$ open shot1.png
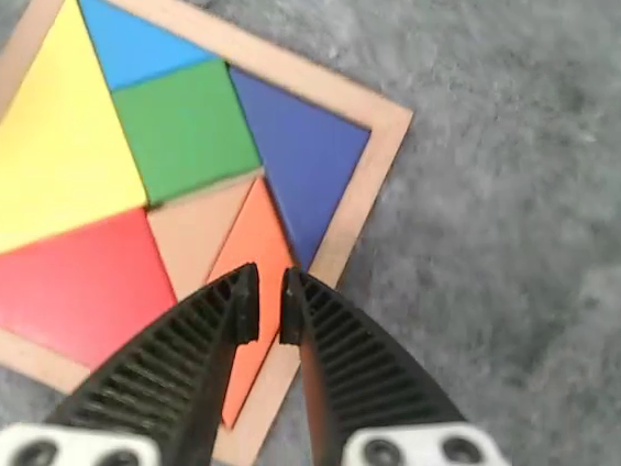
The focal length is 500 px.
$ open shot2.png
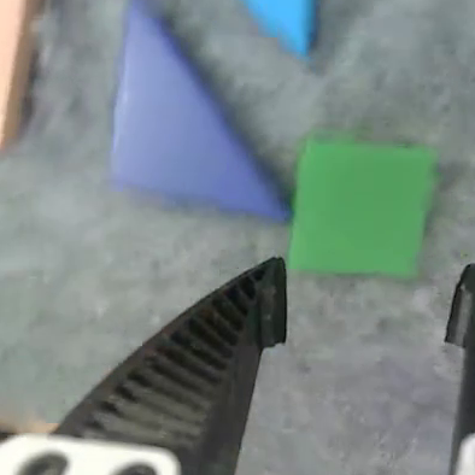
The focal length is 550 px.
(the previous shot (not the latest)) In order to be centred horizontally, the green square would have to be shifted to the right.
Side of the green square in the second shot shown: right.
